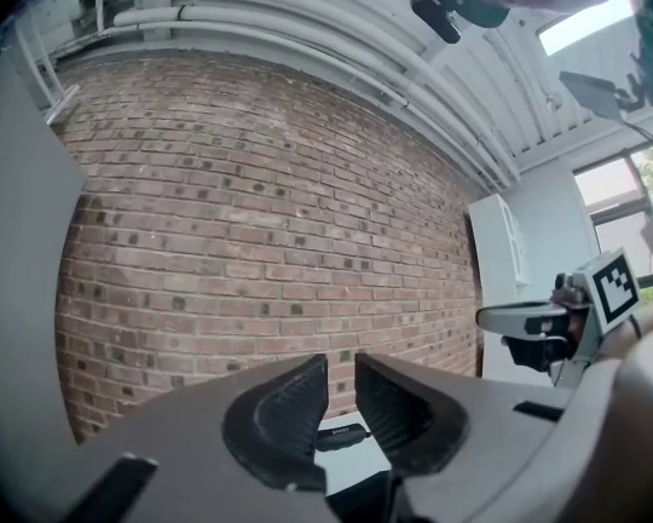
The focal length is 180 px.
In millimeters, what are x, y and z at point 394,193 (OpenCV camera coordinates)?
(370, -375, 917)

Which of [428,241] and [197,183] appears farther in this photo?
[428,241]

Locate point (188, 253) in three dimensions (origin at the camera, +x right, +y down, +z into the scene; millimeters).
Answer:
(-424, -24, 488)

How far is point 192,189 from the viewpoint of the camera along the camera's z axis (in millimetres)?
520

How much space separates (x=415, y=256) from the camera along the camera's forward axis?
0.887 m

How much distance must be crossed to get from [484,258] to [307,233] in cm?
128.7

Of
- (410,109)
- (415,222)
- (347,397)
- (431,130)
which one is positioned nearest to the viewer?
(347,397)

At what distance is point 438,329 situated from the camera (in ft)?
2.846

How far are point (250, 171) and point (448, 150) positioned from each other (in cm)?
183.0

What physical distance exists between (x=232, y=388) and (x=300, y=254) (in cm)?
58.1

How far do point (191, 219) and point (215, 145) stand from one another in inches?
12.32

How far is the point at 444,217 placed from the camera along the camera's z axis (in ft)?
3.615

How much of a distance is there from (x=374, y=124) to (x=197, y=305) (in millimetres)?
1337

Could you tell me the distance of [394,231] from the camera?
854 millimetres

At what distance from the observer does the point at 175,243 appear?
1.561 feet

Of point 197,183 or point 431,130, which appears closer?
point 197,183

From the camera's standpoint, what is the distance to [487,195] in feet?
5.894

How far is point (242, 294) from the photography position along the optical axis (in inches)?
21.05

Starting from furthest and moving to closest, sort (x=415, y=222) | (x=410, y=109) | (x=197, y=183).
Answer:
1. (x=410, y=109)
2. (x=415, y=222)
3. (x=197, y=183)

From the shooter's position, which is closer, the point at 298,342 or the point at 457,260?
the point at 298,342

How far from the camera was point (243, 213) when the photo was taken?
580 mm

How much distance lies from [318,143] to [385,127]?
0.621 meters

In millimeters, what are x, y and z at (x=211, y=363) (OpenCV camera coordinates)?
(-346, 302, 454)
